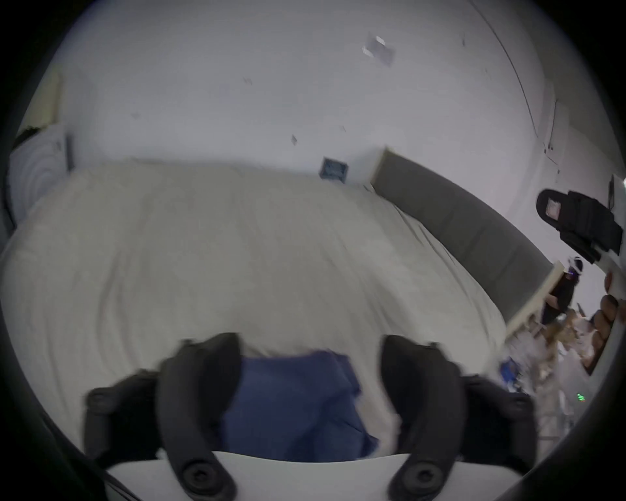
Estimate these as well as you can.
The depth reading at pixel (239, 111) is 758 mm.
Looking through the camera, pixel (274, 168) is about 1032 mm away.
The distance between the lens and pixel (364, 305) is 367 mm.
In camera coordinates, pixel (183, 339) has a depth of 202 mm.
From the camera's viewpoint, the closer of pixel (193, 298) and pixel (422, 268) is pixel (193, 298).
